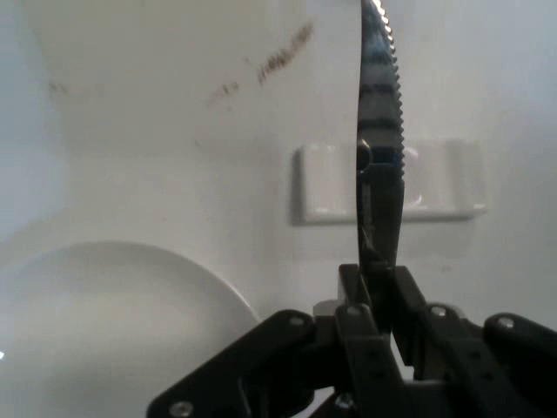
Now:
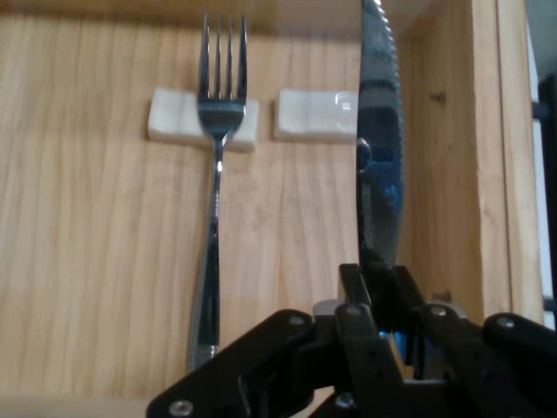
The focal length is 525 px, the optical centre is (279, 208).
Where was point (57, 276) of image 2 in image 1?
out of view
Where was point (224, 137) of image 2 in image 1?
out of view
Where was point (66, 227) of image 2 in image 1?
out of view
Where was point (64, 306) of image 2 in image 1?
out of view
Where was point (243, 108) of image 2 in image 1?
out of view
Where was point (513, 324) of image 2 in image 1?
on the gripper
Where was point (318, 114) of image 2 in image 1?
out of view
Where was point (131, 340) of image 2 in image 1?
out of view
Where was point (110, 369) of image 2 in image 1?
out of view
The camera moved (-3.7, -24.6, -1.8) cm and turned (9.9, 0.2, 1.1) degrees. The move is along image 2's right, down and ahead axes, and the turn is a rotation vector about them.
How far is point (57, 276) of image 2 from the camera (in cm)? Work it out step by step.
Same point in image 1: out of view, so can't triangulate
Depth by eye ≈ 34.0 cm
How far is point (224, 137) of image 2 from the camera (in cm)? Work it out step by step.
Same point in image 1: out of view, so can't triangulate
Depth by eye ≈ 34.9 cm
